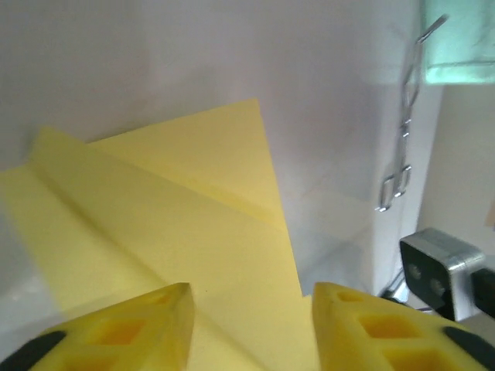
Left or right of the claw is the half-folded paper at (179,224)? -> left
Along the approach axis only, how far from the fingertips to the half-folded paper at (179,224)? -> roughly 4.6 cm
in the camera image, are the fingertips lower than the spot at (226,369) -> no
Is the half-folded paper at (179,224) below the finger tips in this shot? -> no
